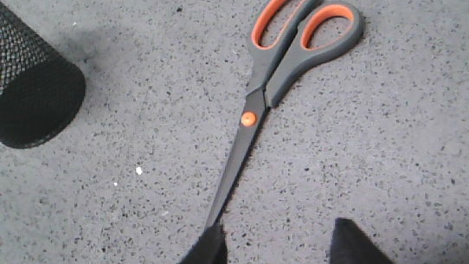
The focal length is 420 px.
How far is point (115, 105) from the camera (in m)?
0.328
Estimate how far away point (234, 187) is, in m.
0.273
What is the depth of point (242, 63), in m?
0.318
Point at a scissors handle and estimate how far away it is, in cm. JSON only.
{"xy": [300, 57], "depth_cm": 29.4}
